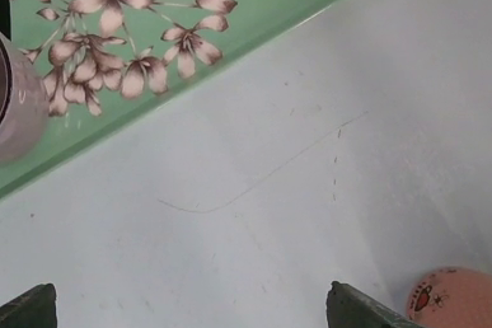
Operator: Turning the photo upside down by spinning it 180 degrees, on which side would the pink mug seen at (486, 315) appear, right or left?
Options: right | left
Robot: left
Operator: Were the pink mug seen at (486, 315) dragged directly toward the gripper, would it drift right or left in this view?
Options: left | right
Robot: left
